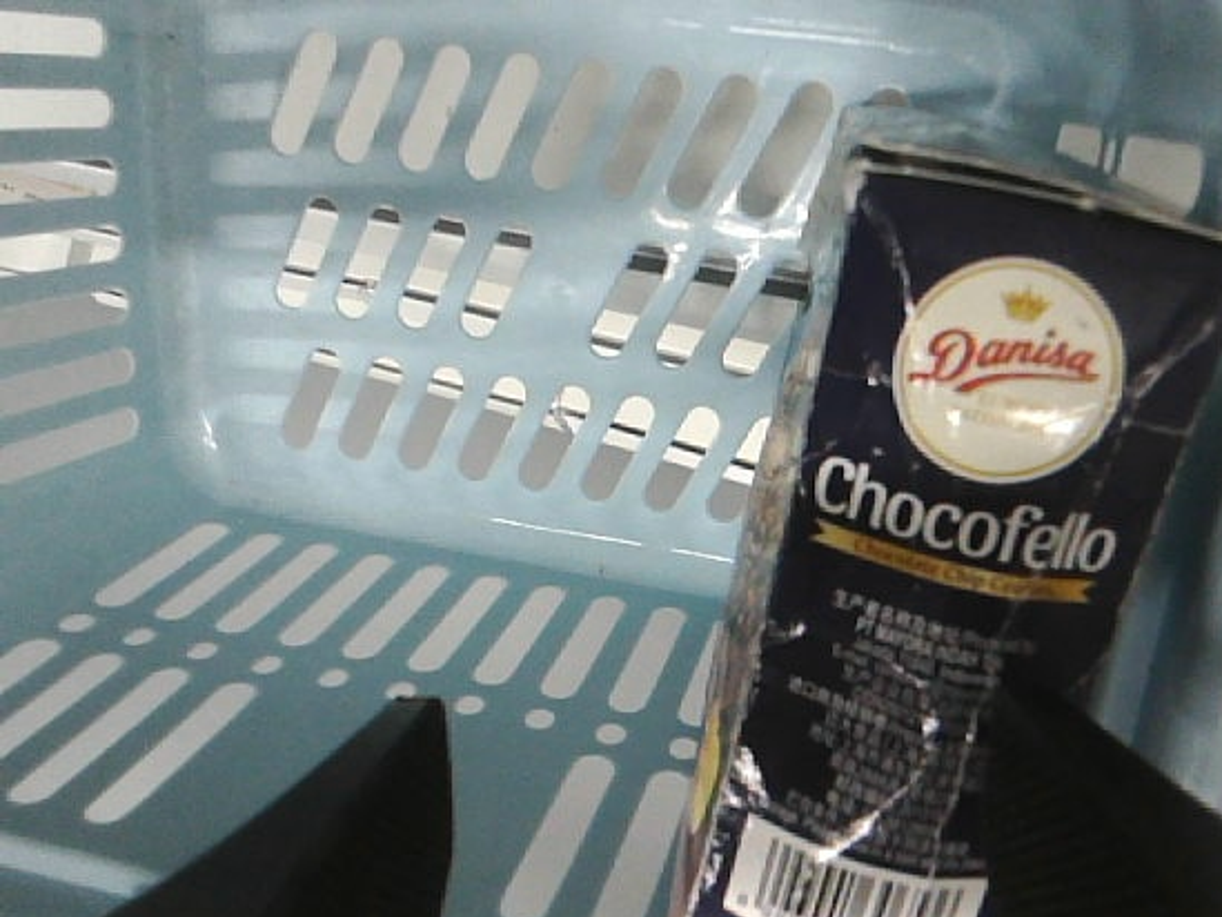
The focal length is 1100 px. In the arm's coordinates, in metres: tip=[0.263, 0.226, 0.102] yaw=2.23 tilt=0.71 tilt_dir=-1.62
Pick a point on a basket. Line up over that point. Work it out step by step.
Basket: at (448, 334)
Where the gripper would land: (762, 759)
Gap right in the picture ≈ -0.149 m
Gap up in the picture ≈ 0.084 m
Picture right, in the arm's axes = (cos(yaw), sin(yaw)) = (cos(2.23), sin(2.23)) = (-0.612, 0.790)
Picture up, in the arm's axes = (-sin(yaw), cos(yaw)) = (-0.790, -0.612)
Move = gap right * picture right + gap up * picture up = -0.149 * (-0.612, 0.790) + 0.084 * (-0.790, -0.612) = (0.025, -0.169) m
New position = tip + move = (0.263, 0.226) + (0.025, -0.169) = (0.288, 0.057) m
Distance to move = sqrt(0.025^2 + (-0.169)^2) = 0.171 m
Lined up before the move (within 0.02 m)? 0.171 >= 0.02, so no
